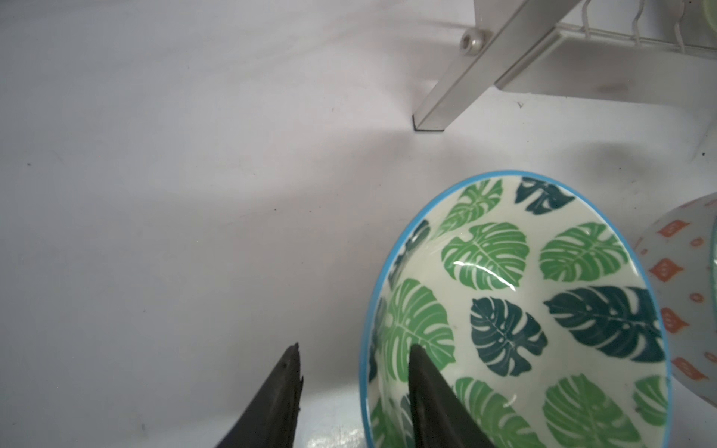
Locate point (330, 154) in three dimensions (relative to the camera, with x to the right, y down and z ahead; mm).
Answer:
(-13, -32, 137)

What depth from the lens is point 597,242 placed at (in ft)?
0.343

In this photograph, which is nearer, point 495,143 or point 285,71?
point 285,71

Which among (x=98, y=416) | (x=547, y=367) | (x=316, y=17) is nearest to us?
(x=98, y=416)

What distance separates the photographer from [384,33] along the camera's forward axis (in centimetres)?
15.6

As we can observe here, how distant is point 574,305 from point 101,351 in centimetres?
20.8

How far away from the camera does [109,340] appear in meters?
0.104

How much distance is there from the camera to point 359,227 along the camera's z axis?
135 mm

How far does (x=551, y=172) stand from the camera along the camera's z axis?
6.67 inches

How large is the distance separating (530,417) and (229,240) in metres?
0.159

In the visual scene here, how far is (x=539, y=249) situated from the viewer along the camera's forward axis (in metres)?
0.119

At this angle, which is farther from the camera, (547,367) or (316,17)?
(316,17)

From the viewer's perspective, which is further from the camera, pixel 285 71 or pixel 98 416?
pixel 285 71

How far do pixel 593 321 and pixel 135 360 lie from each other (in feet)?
0.653

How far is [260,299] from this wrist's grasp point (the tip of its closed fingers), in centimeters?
5.3

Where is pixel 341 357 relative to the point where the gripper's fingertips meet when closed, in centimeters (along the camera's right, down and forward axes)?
(-0.6, 1.3, 3.0)

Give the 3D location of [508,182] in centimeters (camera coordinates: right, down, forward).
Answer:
(5.8, -1.3, 9.5)

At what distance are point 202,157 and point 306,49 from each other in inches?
3.16

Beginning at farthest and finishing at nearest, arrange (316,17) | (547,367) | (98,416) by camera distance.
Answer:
(316,17) > (547,367) > (98,416)

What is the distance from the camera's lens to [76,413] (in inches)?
3.88

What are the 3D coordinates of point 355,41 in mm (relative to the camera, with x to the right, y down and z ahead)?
(0, -99, 150)

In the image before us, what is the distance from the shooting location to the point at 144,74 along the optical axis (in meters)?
0.122

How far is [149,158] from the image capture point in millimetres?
117

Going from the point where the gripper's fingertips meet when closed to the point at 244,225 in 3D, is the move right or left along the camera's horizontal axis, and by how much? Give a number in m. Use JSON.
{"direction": "left", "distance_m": 0.053}

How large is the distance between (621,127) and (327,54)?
8.85 inches

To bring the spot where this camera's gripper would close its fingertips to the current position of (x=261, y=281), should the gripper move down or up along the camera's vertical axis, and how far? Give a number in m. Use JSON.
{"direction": "up", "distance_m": 0.023}

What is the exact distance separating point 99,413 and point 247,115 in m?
0.135
